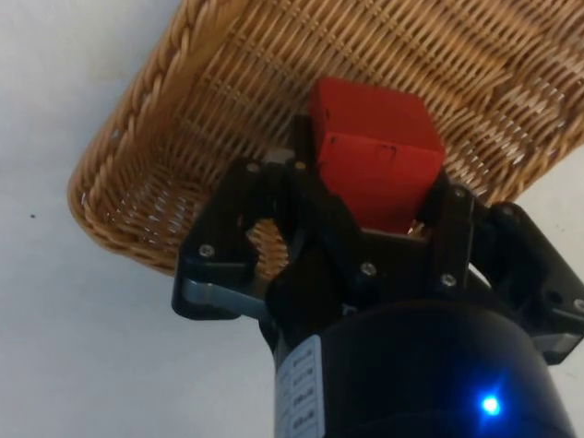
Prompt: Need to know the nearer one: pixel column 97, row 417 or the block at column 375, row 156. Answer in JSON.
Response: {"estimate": "block at column 375, row 156"}

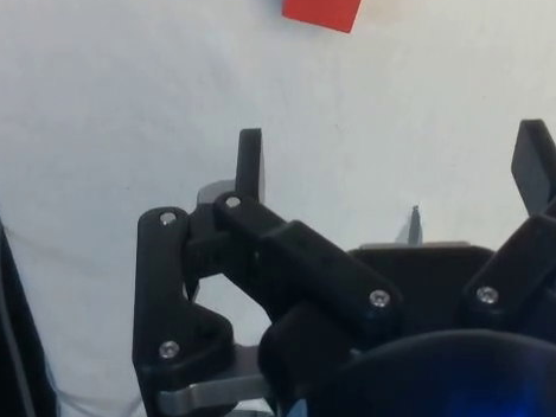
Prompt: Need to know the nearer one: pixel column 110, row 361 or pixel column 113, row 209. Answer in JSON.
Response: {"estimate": "pixel column 113, row 209"}

